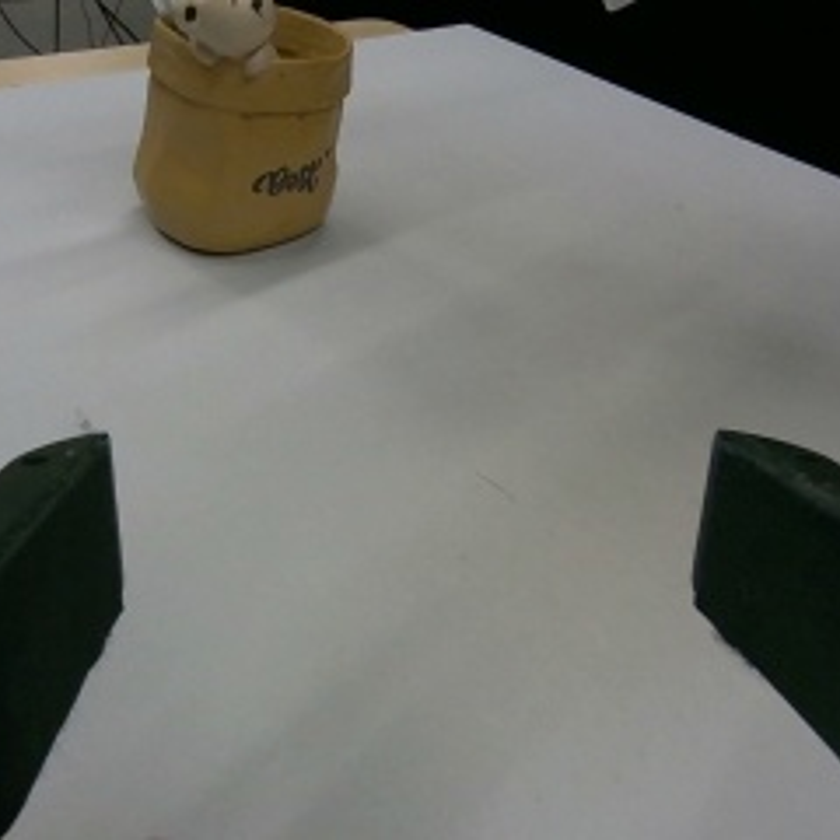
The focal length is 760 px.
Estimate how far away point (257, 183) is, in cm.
28.9
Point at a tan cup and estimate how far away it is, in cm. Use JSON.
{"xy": [232, 162], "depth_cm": 28.1}
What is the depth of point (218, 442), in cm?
23.0
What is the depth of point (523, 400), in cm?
26.8
